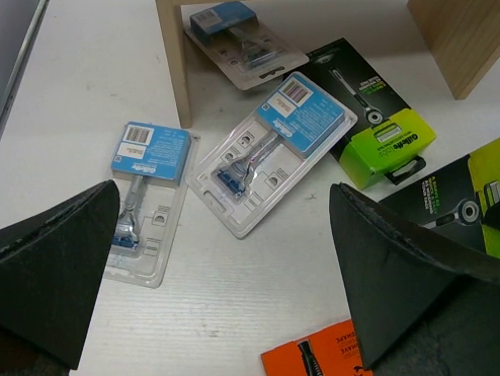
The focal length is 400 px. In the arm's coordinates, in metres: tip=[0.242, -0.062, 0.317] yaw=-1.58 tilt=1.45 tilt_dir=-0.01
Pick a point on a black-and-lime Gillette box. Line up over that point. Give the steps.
Black-and-lime Gillette box: at (381, 148)
Where the gripper would land: (230, 318)
Gap right in the image ≈ 0.167 m
Gap up in the image ≈ 0.176 m
Image right, in the arm's axes = (cos(yaw), sin(yaw)) = (cos(-1.58), sin(-1.58)) = (-0.009, -1.000)
Image up, in the arm's axes = (-sin(yaw), cos(yaw)) = (1.000, -0.009)
Move = gap right × image right + gap up × image up = 0.167 × (-0.009, -1.000) + 0.176 × (1.000, -0.009) = (0.174, -0.169) m
Target = tip + move = (0.242, -0.062) + (0.174, -0.169) = (0.416, -0.231) m
Length of the move = √(0.174² + (-0.169)²) = 0.243 m
Lined up already (within 0.02 m)? 0.243 ≥ 0.02, so no
